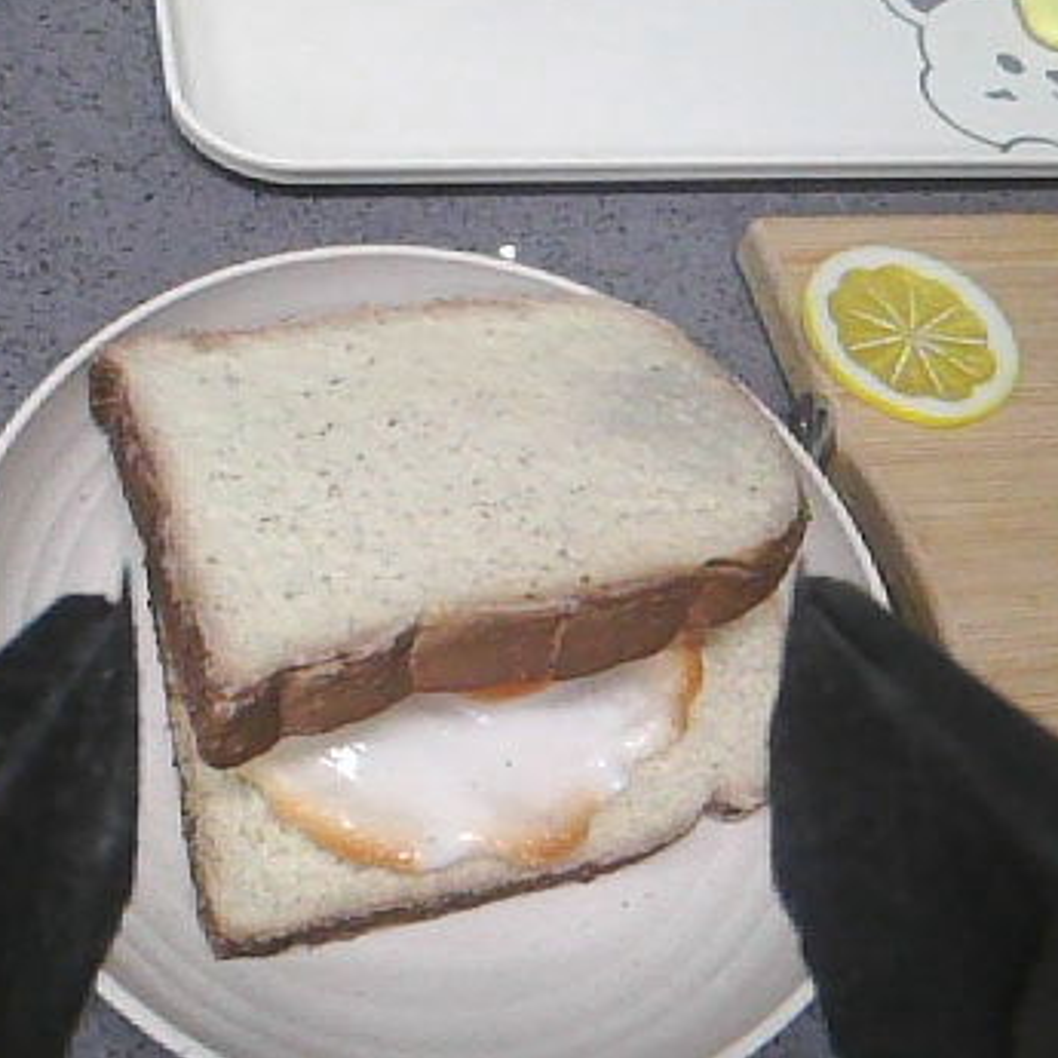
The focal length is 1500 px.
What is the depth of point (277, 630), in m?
0.266
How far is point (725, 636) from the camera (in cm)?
32.5
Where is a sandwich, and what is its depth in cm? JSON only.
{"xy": [470, 544], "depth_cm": 29.3}
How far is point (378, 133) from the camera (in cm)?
43.5
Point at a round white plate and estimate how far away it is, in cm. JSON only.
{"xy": [559, 1010], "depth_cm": 28.3}
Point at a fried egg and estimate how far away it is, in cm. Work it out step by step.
Pixel: (486, 774)
Opposite edges: (285, 820), (670, 744)
Span in pixels = sqrt((670 - 285)^2 + (820 - 744)^2) = 392 px
Real span ≈ 8.0 cm
Depth = focal length * real span / span in pixels = 1500 * 8.0 / 392 = 30.6 cm
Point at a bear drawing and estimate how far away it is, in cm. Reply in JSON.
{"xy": [1016, 93], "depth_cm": 50.7}
